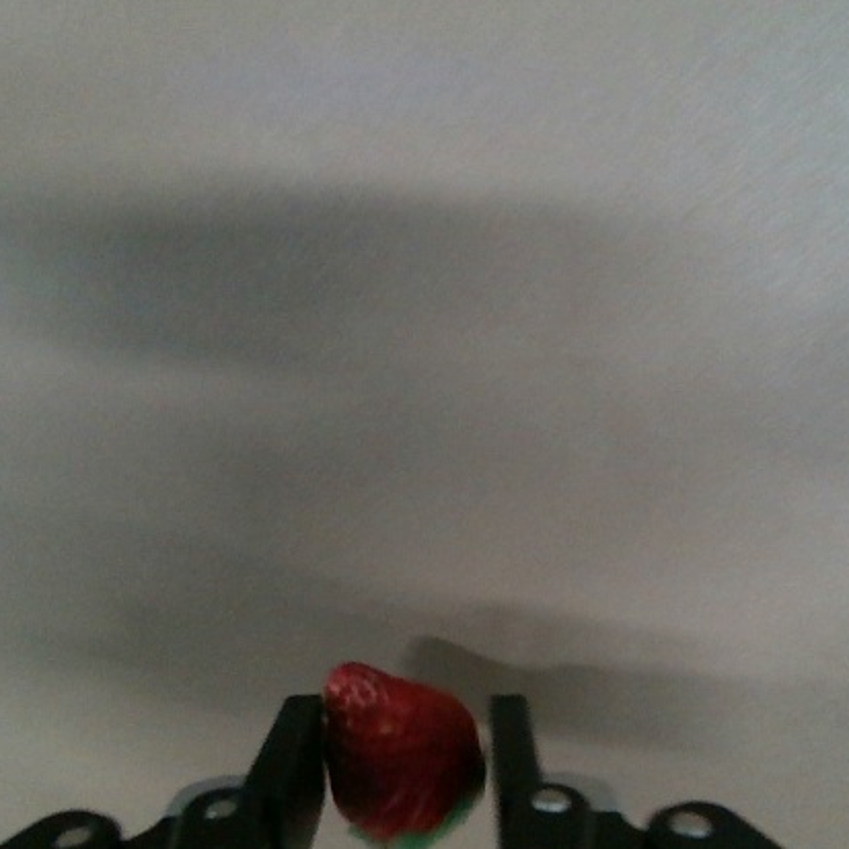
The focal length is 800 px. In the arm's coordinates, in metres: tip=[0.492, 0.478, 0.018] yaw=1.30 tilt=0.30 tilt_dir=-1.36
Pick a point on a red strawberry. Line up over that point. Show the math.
Red strawberry: at (403, 755)
Spot straight below the gripper: (405, 738)
Error right in the picture ≈ 0.006 m
Error up in the picture ≈ 0.009 m (as if seen from straight overhead; perspective puts the point's pixel below the landing spot)
Picture right, in the arm's axes = (cos(yaw), sin(yaw)) = (cos(1.30), sin(1.30)) = (0.267, 0.964)
Picture up, in the arm's axes = (-sin(yaw), cos(yaw)) = (-0.964, 0.267)
Move = error right × picture right + error up × picture up = 0.006 × (0.267, 0.964) + 0.009 × (-0.964, 0.267) = (-0.007, 0.008) m
Goal = tip + move = (0.492, 0.478) + (-0.007, 0.008) = (0.485, 0.486) m
Length of the move = √((-0.007)² + 0.008²) = 0.011 m
Lined up already (within 0.02 m)? 0.011 < 0.02, so yes
